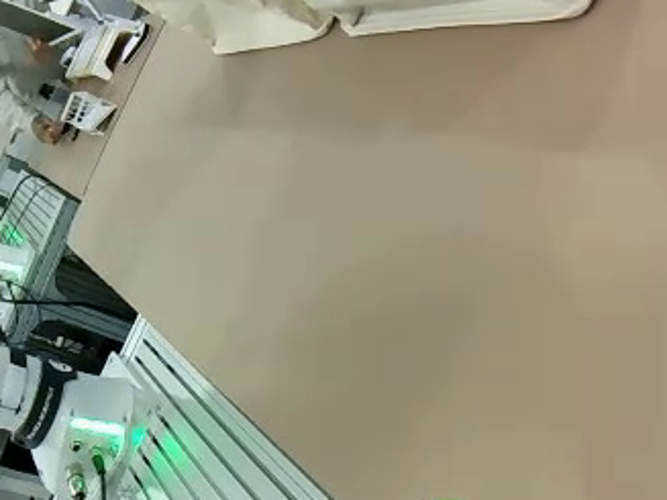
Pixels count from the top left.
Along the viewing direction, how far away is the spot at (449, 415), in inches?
~15.0 in
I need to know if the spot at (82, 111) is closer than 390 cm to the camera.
yes
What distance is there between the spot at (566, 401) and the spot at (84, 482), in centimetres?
~80.1 cm
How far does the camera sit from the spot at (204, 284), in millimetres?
~665 mm
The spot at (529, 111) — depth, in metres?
~0.425 m
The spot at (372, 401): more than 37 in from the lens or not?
no
